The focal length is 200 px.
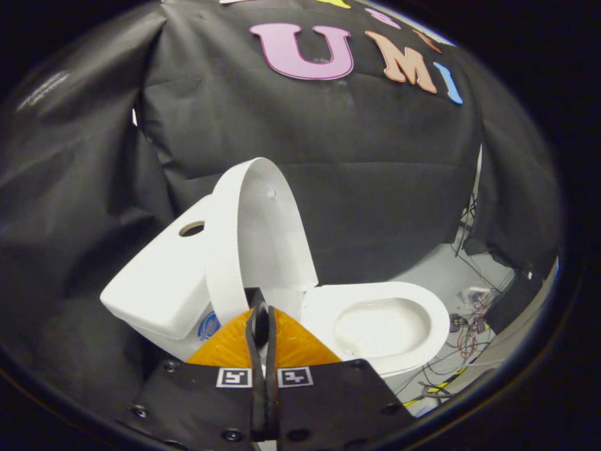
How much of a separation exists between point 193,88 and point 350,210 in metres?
0.68

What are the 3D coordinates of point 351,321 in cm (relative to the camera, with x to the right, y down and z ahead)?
(15.4, 30.1, 50.7)

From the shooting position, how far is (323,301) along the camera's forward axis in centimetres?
49.3

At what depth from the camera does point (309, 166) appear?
603 millimetres

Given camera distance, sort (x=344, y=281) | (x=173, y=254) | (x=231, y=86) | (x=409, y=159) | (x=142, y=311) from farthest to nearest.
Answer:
(x=344, y=281) > (x=409, y=159) > (x=231, y=86) > (x=173, y=254) > (x=142, y=311)

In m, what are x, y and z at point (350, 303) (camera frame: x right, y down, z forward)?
(0.135, 0.223, 0.478)

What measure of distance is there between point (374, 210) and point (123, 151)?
796 mm

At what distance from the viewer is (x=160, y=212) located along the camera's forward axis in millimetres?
413

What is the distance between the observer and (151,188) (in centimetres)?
39.6

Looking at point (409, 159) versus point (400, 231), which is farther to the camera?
point (400, 231)

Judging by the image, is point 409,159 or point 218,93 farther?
point 409,159

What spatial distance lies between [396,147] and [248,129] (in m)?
0.49

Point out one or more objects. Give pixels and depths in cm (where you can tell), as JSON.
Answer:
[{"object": "open bowl", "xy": [382, 325], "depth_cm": 49.4}, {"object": "pale floor", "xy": [444, 272]}, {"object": "blue round sticker", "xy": [209, 327]}, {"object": "white toilet", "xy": [413, 351], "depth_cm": 33.3}, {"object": "tank", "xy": [163, 282], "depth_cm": 15.6}]

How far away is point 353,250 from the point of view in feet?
2.69

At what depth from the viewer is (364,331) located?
496 mm

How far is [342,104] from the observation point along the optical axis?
508 millimetres

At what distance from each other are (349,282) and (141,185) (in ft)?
3.06

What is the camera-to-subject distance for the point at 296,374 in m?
0.06
